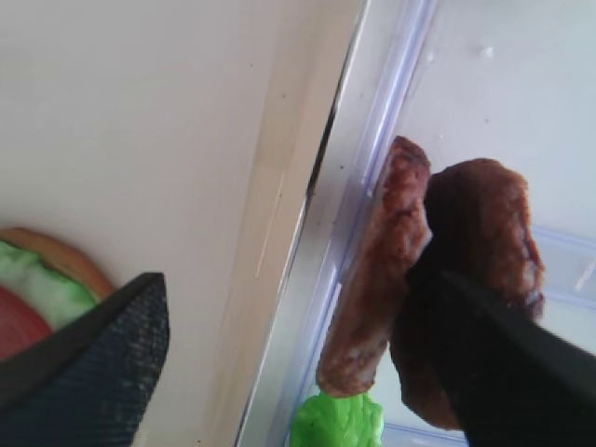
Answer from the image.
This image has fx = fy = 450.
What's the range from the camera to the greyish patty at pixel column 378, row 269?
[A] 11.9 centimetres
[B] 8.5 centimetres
A
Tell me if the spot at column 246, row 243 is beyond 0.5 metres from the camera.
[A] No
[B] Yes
A
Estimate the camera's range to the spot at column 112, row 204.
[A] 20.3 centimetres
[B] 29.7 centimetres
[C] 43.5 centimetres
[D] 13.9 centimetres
A
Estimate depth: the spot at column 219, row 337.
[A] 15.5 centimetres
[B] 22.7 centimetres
B
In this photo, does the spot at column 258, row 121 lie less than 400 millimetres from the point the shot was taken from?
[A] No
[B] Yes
B
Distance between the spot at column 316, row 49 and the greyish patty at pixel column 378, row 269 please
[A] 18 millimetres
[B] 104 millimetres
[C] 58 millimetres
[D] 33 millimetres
B
